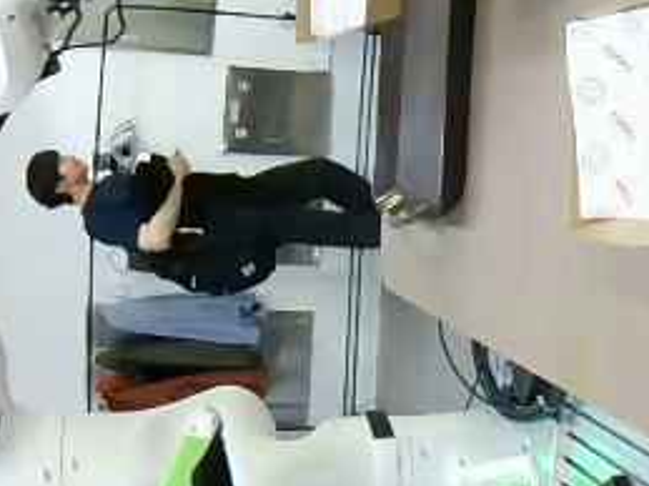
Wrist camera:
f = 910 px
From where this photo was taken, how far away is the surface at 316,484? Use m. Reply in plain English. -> Relative to the camera, the surface at 316,484 sits at a depth of 0.97m.
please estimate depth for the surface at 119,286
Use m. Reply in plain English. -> The camera's distance to the surface at 119,286 comes out to 4.20m.
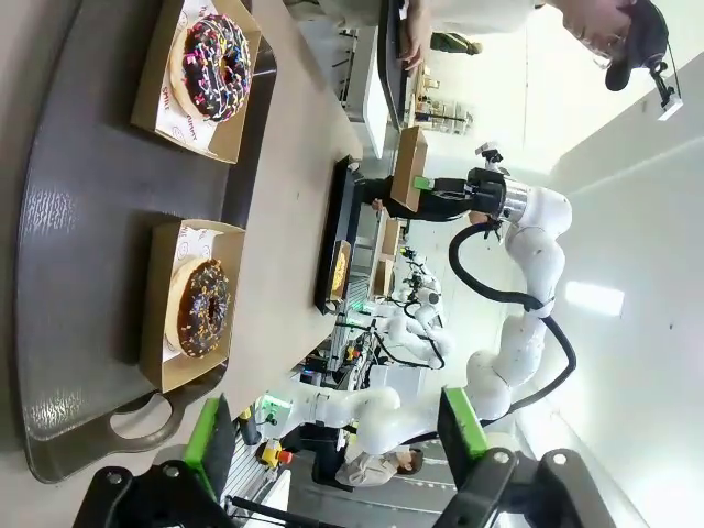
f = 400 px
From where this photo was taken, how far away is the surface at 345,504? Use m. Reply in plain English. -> Relative to the camera, the surface at 345,504 sits at a depth of 3.75m.
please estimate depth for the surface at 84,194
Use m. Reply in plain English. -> The camera's distance to the surface at 84,194 comes out to 0.23m.
